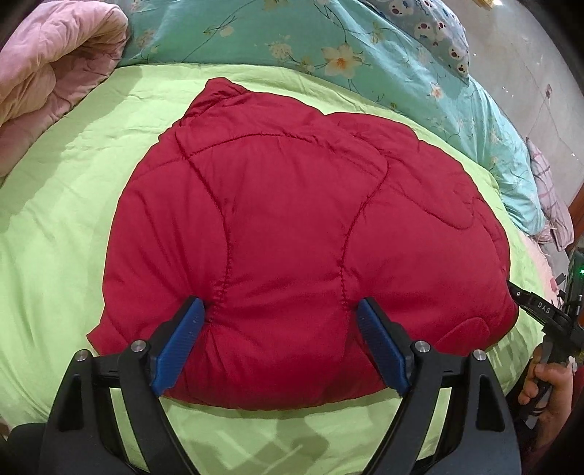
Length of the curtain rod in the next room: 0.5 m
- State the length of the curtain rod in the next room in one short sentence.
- The curtain rod in the next room is 0.5 m long.
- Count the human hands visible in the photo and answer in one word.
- One
- Can you see whether the red quilted puffer jacket near (292,227) or the teal floral duvet near (328,48) is farther from the camera? Return JSON.
- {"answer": "teal floral duvet"}
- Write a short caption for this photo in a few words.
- Puffy red item on a bed
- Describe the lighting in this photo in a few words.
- Bright and fairly even
